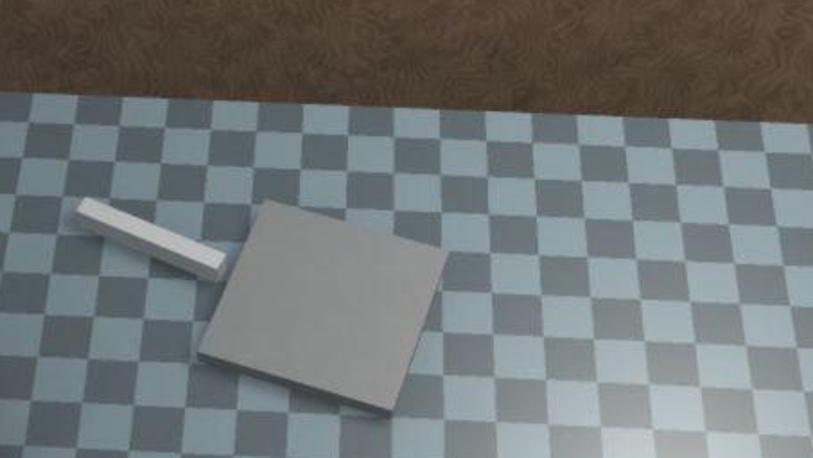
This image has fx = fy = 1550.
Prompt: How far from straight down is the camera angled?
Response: 37°.

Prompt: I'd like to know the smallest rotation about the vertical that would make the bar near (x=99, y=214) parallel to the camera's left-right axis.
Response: 24°.

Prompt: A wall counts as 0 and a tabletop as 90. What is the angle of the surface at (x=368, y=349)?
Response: 90°.

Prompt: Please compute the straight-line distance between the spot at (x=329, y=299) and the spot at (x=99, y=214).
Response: 4.4 inches.

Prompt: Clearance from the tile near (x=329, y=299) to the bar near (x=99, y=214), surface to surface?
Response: 0.2 inches.

